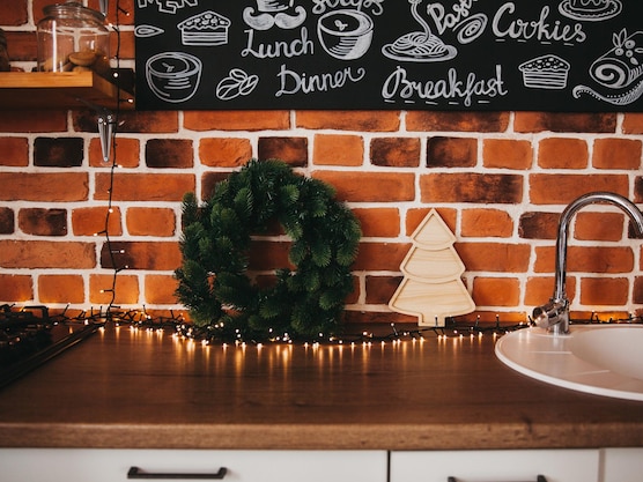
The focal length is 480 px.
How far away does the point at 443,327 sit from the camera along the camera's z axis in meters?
1.24

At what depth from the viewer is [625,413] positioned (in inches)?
29.7

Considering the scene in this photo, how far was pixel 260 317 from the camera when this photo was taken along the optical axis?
115 cm

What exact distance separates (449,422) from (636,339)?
726 millimetres

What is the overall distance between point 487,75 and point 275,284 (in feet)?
2.54

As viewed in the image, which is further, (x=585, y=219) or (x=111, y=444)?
(x=585, y=219)

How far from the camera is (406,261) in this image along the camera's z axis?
4.17ft

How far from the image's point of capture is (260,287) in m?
1.34

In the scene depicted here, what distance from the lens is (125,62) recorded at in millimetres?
1304

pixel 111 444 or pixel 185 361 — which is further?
pixel 185 361

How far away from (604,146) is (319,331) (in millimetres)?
906

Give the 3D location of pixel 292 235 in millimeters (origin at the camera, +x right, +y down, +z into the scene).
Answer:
(-70, -14, 1159)

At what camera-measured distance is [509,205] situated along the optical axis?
1304mm

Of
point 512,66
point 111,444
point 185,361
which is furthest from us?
point 512,66

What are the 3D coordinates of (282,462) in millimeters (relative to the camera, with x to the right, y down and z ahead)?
(-61, 351, 768)

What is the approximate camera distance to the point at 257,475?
2.53 feet

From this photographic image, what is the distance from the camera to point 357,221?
125 centimetres

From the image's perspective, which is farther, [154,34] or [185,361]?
[154,34]

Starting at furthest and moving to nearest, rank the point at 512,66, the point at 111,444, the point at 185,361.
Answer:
the point at 512,66, the point at 185,361, the point at 111,444

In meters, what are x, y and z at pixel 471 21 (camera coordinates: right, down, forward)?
(0.39, -0.57, 1.25)

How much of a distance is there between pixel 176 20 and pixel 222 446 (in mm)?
1063

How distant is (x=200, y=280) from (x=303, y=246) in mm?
258

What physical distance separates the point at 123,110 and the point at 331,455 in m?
1.04
